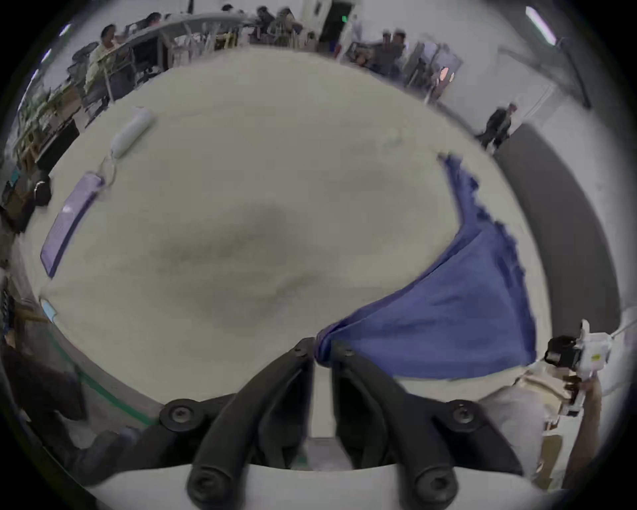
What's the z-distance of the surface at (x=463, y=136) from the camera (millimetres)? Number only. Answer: 814
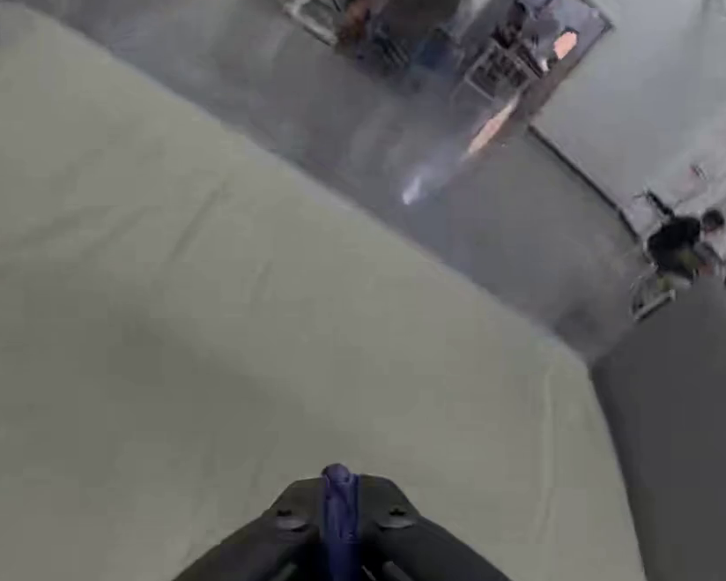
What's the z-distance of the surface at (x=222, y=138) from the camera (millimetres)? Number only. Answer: 1061
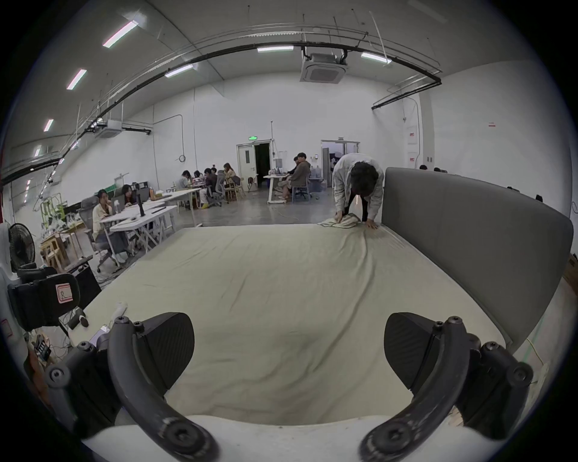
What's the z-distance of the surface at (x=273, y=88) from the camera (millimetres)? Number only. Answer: 5437
